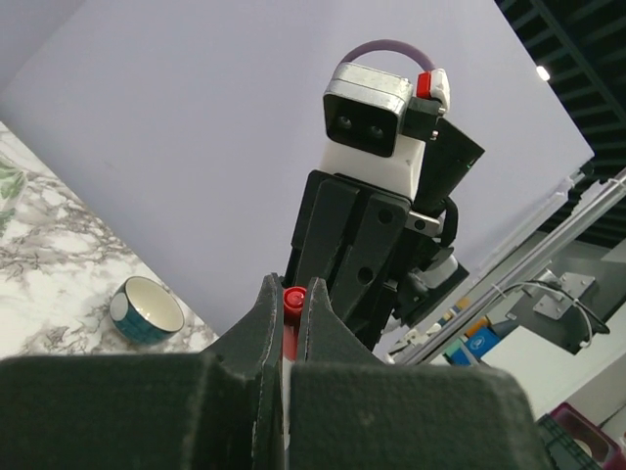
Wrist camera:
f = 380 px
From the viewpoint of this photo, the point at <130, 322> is 56 centimeters away.
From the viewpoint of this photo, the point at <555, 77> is 254 centimeters away.
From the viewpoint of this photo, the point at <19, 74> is 80 centimeters away.
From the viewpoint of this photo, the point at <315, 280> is 14 centimeters away.
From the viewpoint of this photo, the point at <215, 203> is 84 centimeters away.
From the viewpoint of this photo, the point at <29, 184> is 68 centimeters away.
